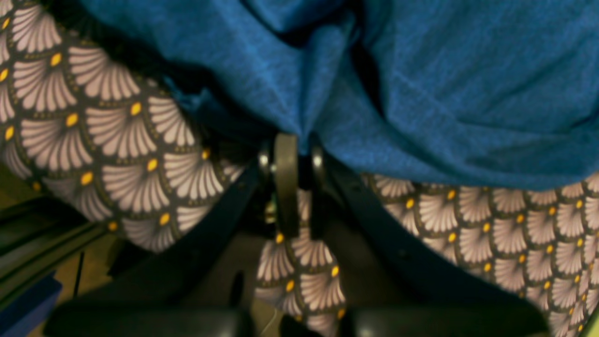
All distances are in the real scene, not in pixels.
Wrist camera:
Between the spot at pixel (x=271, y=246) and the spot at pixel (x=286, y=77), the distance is 91mm.
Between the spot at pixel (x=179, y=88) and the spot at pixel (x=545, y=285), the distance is 274mm.
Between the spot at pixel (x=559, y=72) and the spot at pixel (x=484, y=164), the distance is 70mm.
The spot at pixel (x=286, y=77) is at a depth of 112mm.
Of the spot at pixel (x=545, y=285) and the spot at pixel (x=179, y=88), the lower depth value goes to the spot at pixel (x=179, y=88).
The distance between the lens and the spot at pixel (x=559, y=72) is 146mm.
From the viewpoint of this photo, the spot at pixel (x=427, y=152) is 136mm away.
